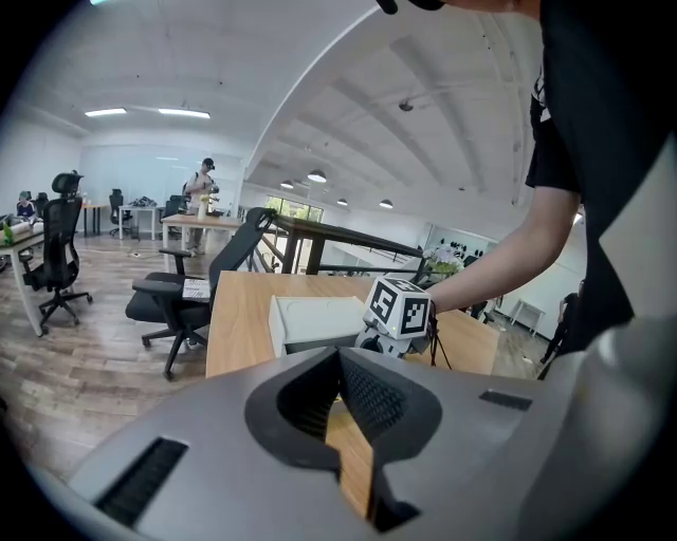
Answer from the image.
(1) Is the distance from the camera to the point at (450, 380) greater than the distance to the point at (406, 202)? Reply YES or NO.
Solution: NO.
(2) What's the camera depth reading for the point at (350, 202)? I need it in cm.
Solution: 630.7
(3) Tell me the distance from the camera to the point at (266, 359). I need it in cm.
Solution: 27.7
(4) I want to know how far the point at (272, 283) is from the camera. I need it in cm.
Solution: 60.0
